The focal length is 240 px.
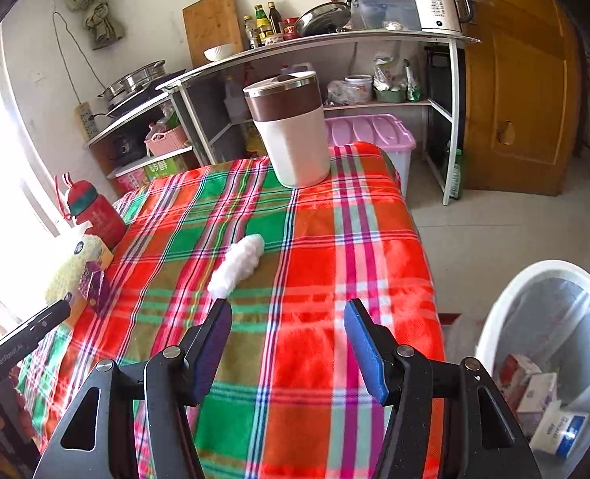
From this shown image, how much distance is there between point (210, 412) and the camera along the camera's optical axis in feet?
0.437

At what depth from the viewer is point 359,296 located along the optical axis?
0.177 metres

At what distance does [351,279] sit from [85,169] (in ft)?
4.716

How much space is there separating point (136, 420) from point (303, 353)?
15.9cm

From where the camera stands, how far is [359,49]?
2.842 ft

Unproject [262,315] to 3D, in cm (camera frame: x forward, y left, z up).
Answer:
(18.3, 2.5, -6.0)

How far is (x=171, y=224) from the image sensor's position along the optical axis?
1.025 feet

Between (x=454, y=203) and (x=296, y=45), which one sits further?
(x=454, y=203)

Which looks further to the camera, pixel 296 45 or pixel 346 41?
pixel 346 41

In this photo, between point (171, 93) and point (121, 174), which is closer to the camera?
point (171, 93)

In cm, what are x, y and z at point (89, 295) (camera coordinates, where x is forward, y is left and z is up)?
(20.7, 24.6, -6.6)

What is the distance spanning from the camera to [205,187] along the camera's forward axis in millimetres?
362

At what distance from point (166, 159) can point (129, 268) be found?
924mm

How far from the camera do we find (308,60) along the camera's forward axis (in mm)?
921

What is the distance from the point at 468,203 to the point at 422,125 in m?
0.466

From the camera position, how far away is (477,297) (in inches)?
24.17

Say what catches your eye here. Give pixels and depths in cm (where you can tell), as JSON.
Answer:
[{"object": "trash bin", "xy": [543, 334]}, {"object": "white wad", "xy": [238, 265], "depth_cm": 19.9}]

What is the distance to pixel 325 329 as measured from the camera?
0.540 ft
